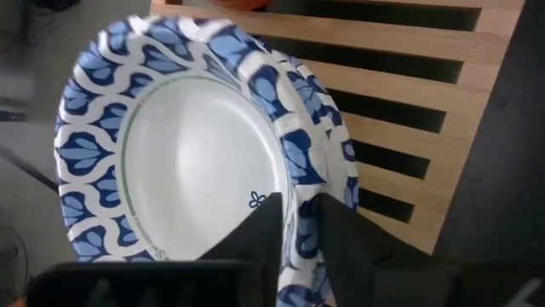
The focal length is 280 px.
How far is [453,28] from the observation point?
0.491ft

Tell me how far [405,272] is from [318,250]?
5.7cm

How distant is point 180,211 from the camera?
0.202 m

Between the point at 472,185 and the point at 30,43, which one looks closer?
the point at 472,185

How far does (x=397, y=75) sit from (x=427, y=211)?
0.078 meters

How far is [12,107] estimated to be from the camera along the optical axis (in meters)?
2.104

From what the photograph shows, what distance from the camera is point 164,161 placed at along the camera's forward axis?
20.3cm

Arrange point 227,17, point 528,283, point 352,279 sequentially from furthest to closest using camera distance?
point 227,17 > point 352,279 > point 528,283

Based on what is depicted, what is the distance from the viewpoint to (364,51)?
169 millimetres

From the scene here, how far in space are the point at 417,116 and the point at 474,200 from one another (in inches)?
2.70

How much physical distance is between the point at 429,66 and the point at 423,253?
0.431 ft

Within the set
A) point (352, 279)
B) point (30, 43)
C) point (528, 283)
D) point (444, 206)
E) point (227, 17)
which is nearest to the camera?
point (528, 283)

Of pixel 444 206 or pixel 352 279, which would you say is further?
pixel 444 206

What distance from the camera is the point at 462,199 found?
0.577ft

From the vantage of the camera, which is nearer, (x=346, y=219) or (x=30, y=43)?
(x=346, y=219)

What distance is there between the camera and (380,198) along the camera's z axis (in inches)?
6.62

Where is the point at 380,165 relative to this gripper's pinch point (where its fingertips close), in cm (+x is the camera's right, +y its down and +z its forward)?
(5.3, -1.3, 5.6)

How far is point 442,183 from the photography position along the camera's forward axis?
0.489ft

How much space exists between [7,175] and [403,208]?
3.041 metres

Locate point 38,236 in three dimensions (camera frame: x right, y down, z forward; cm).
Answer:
(-179.6, 61.1, 207.5)

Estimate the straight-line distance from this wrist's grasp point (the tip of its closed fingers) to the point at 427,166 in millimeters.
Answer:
89

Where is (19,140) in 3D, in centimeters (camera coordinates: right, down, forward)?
(-197.7, -12.3, 211.0)

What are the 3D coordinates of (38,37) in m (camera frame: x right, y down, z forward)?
(-1.657, -0.835, 1.916)

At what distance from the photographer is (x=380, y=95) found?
0.159 m

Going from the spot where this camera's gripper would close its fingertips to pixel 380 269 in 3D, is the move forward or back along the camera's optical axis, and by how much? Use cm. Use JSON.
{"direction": "back", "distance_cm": 5.6}

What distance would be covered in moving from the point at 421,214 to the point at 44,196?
260.6cm

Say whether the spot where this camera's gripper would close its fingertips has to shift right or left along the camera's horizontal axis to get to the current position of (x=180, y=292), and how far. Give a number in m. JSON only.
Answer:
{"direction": "left", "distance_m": 0.022}
